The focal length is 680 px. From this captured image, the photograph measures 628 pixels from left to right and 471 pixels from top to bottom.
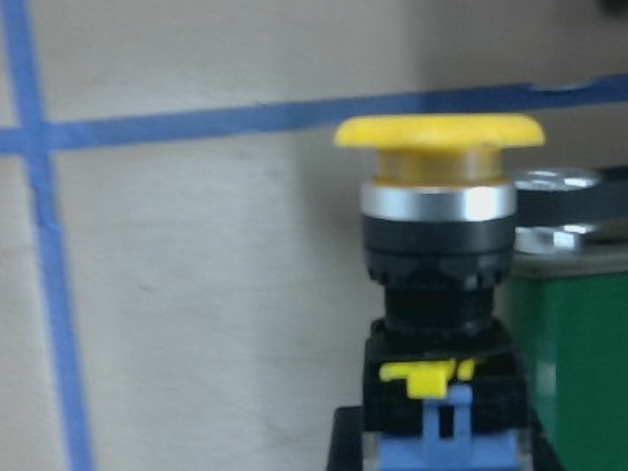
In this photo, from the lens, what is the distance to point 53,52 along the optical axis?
0.240 m

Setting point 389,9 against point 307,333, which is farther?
point 307,333

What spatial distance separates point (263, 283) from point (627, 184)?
13.4cm

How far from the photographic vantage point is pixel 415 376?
117mm

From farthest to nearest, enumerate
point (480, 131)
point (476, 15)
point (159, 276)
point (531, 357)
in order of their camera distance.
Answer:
point (159, 276)
point (476, 15)
point (531, 357)
point (480, 131)

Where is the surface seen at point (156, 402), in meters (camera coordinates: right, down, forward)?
(-0.059, 0.063, 0.268)

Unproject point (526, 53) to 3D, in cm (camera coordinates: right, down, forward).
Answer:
(7.5, -6.5, 23.4)

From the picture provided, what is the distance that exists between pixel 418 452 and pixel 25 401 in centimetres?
19.8

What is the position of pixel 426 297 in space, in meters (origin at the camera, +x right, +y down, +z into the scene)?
(0.020, 0.011, 0.121)

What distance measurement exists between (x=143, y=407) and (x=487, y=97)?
173 mm

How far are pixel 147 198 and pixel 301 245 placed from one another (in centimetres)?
5.8

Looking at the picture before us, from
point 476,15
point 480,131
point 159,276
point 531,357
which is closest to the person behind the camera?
point 480,131

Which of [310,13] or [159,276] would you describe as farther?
[159,276]

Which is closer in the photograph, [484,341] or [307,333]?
[484,341]

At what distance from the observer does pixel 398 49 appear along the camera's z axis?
236 millimetres

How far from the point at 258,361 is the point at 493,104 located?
5.10 inches

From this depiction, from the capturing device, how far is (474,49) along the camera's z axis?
23.5 centimetres

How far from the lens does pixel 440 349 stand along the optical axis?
121 mm

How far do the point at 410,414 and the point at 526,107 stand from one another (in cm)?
15.4

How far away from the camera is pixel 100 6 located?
236mm

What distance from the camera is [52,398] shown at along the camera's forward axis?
269mm

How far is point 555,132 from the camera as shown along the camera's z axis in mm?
240

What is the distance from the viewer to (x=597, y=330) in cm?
18.0
